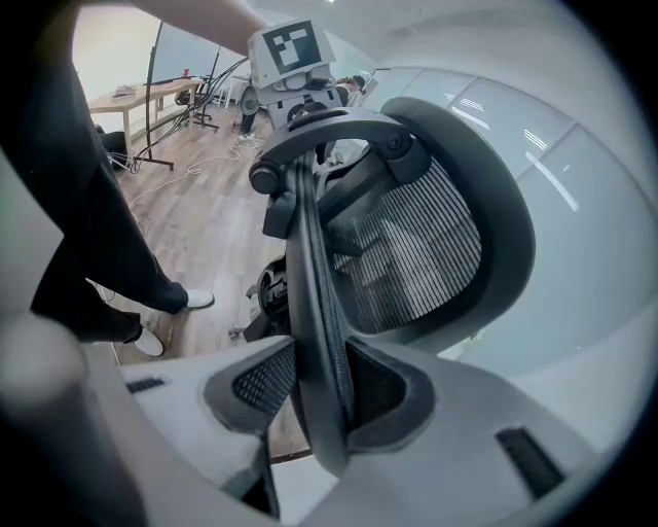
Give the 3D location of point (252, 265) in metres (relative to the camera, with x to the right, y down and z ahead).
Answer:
(-0.543, 0.023, 1.056)

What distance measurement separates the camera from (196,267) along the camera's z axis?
0.848 metres

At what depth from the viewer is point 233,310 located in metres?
0.849

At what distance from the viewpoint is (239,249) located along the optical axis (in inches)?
41.76

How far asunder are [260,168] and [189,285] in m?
1.026

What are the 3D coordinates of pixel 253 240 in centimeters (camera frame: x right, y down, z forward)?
(-58.8, -17.2, 115.6)

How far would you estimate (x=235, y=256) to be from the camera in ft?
3.354

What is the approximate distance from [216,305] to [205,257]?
0.348 meters

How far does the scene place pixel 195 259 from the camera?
2.828ft

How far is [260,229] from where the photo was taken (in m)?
1.244

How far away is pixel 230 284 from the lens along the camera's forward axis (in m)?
0.915

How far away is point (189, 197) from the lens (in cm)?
102.1

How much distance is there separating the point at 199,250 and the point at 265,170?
43.61 inches

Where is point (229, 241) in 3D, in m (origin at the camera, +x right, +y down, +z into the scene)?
(-0.736, -0.155, 1.051)

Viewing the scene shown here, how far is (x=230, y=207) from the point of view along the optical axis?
119.1 centimetres
